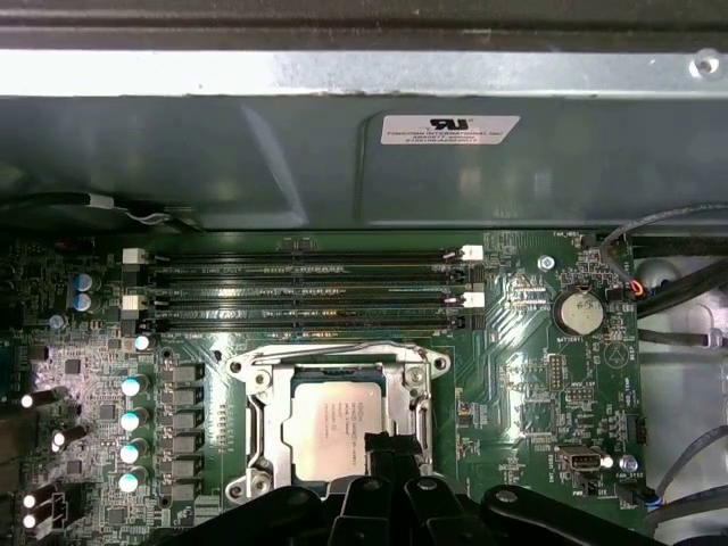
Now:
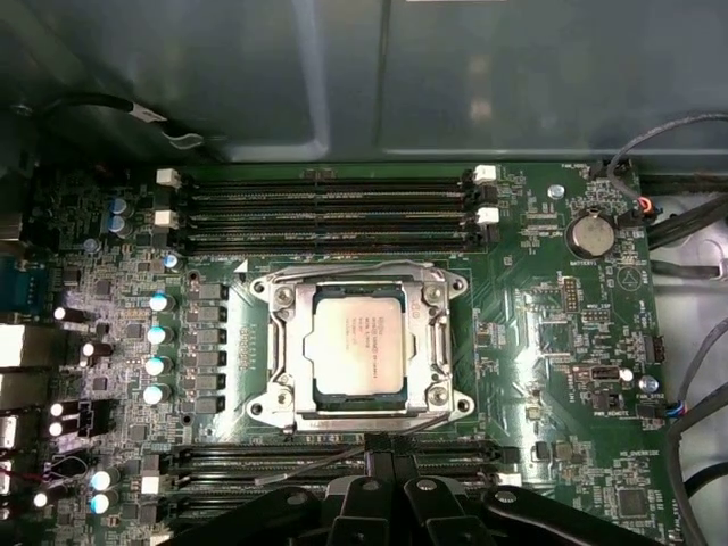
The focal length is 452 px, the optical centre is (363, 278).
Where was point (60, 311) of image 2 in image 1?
[28, 398]
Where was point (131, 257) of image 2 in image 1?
[100, 333]
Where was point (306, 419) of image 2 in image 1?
hidden
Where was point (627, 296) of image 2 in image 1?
[612, 373]
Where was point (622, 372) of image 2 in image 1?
[603, 460]
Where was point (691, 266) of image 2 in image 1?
[679, 334]
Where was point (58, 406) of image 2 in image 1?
[31, 498]
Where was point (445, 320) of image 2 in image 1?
[426, 403]
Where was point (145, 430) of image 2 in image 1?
[122, 513]
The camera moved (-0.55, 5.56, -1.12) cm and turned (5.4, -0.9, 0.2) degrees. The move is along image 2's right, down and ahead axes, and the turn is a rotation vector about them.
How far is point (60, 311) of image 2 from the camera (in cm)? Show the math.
In image 1: (28, 398)
Lens distortion: small
Corrected for the turn = (28, 398) rotated by (-5.4, 0.9, -0.2) degrees = (30, 444)
Parallax in y = 444 - 311 = 133 px
Pixels from centre = 444 - 278 = 166 px
Depth = (focal length * move down - pixels from centre * move ahead) / parallax = (452 * 5.56 - 166 * (-1.12)) / 133 = (2513.12 - (-185.92)) / 133 = 2699.04 / 133 = 20.3 cm
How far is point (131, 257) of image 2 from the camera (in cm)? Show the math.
In image 1: (100, 333)
Lens distortion: small
Corrected for the turn = (100, 333) rotated by (-5.4, 0.9, -0.2) degrees = (106, 377)
Parallax in y = 377 - 257 = 120 px
Pixels from centre = 377 - 278 = 99 px
Depth = (focal length * move down - pixels from centre * move ahead) / parallax = (452 * 5.56 - 99 * (-1.12)) / 120 = (2513.12 - (-110.88)) / 120 = 2624 / 120 = 21.9 cm
